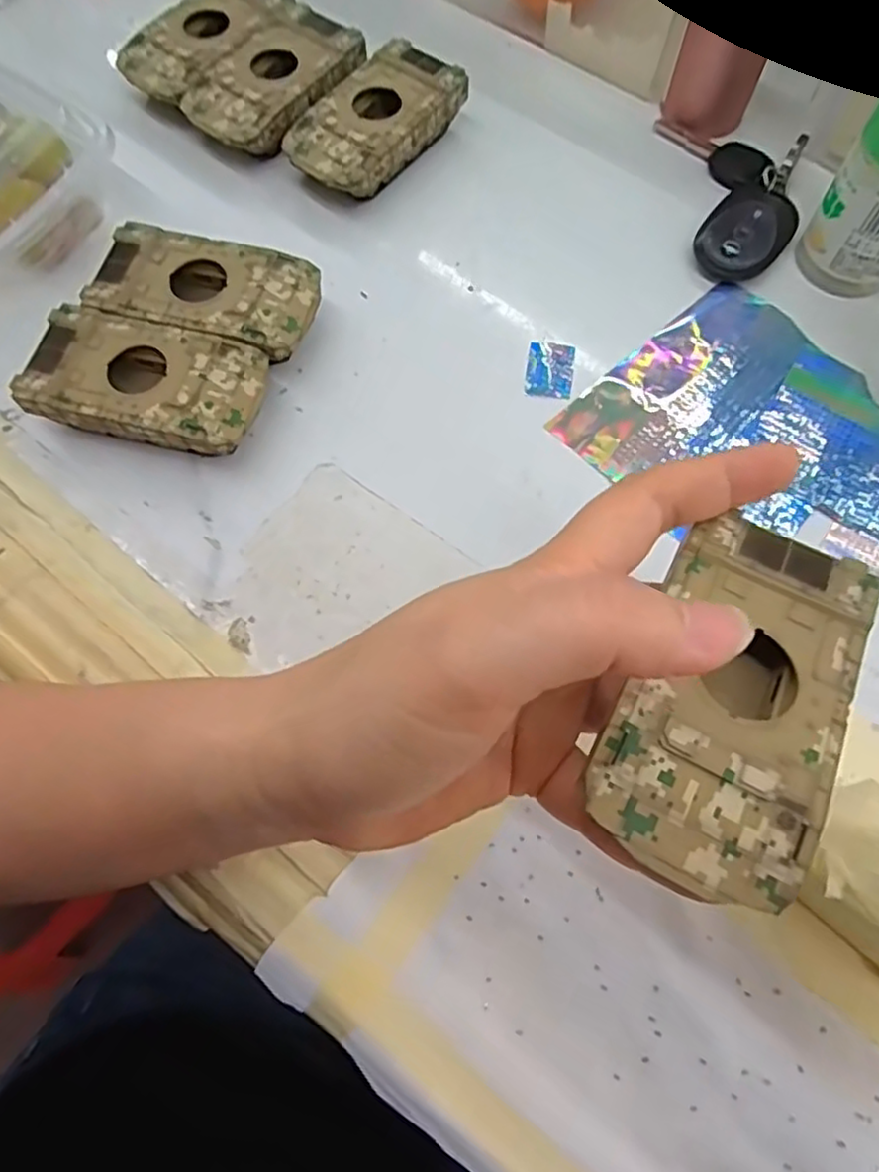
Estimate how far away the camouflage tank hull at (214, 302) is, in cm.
31.0
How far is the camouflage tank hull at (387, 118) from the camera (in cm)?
35.1
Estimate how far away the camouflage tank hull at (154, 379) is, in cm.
29.3
